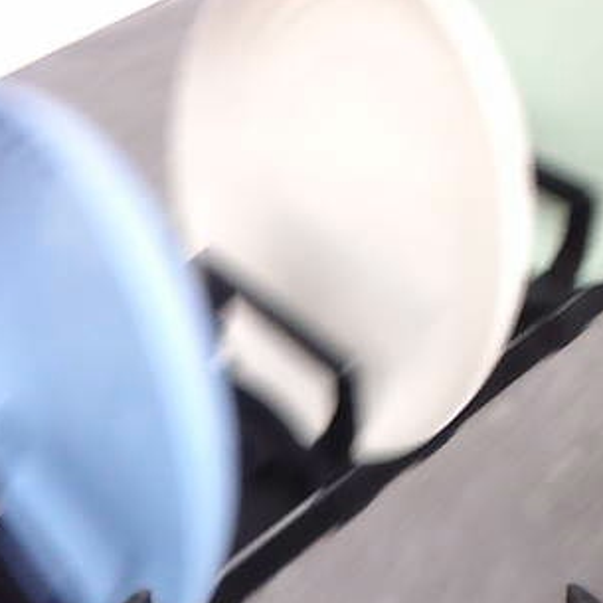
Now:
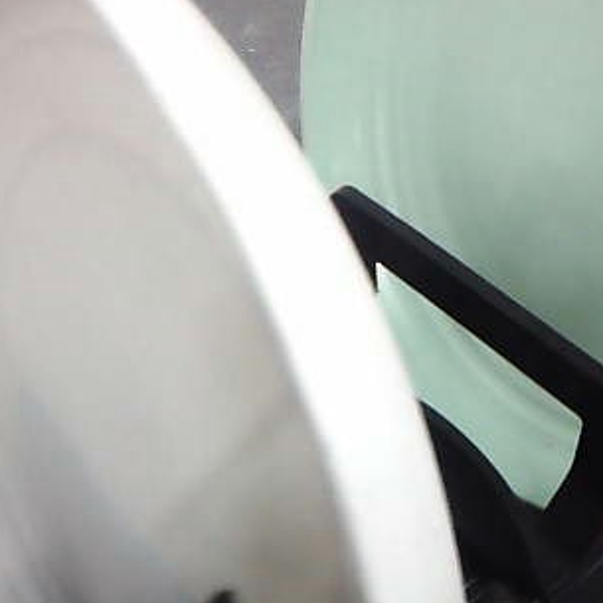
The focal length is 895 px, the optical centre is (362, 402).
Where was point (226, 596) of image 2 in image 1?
on the gripper
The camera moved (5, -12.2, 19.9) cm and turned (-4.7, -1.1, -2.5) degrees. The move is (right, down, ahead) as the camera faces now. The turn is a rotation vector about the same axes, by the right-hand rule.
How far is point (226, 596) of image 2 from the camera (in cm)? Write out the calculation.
In image 1: it moves with the camera, so can't triangulate
Depth by eye ≈ 11.9 cm
